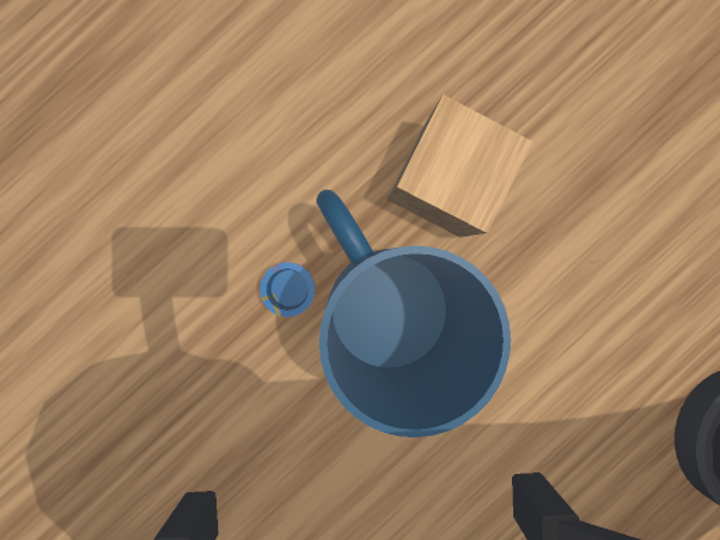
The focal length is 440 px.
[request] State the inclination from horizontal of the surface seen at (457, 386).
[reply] ~90 deg
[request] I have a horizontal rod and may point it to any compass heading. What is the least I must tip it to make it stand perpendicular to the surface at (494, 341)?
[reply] ~0 deg
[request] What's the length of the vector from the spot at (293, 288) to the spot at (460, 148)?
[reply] ~12.1 cm
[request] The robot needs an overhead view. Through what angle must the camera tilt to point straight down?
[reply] ~3 deg
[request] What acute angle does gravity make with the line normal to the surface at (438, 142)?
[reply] ~0 deg
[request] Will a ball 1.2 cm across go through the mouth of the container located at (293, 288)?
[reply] Yep
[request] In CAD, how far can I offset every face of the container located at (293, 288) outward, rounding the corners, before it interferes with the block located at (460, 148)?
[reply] ~6.2 cm
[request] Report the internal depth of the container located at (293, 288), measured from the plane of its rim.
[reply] ~1.1 cm
